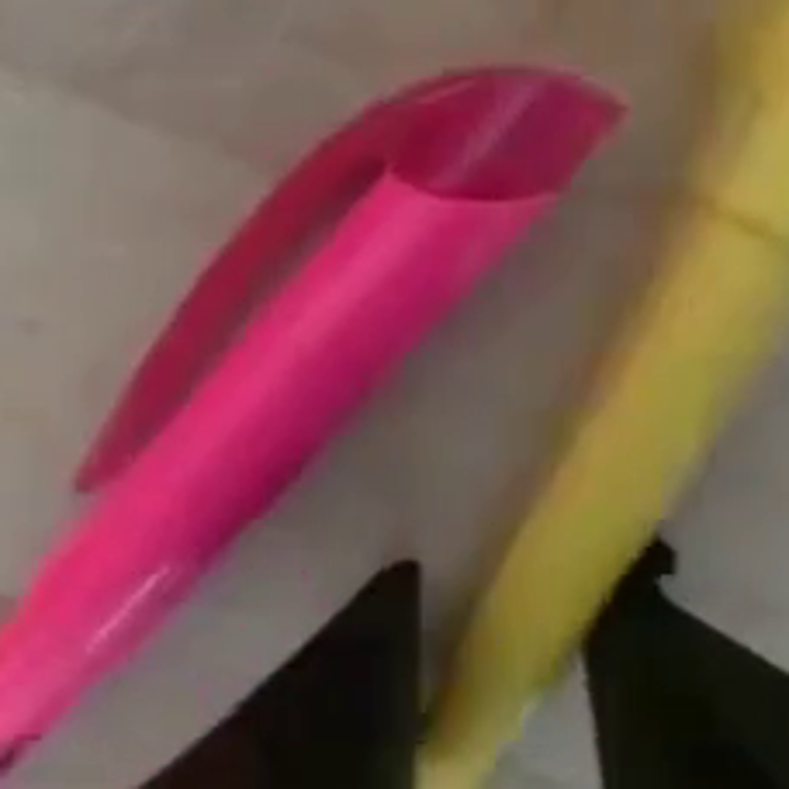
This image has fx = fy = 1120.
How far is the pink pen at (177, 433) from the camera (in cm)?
10.0
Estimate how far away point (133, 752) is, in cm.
10.7
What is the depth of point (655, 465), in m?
0.09
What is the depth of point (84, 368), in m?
0.10
